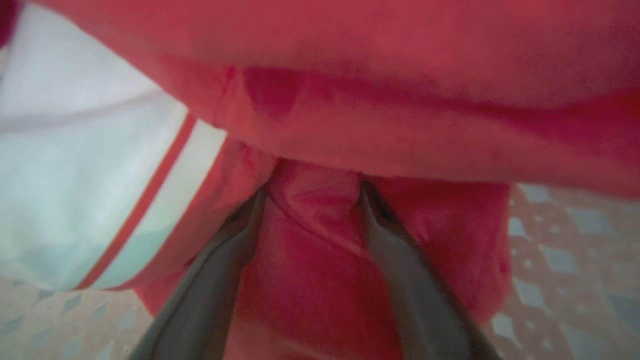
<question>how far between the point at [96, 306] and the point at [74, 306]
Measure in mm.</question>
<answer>Somewhere around 9 mm.</answer>
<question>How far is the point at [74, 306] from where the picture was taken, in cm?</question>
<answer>Its depth is about 10.4 cm.</answer>
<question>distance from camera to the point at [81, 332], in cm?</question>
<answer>Roughly 9.8 cm.</answer>
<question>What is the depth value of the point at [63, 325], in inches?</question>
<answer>About 3.8 in.</answer>
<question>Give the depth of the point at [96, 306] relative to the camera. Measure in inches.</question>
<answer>I'd estimate 4.2 in.</answer>
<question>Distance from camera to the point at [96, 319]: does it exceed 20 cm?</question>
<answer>no</answer>
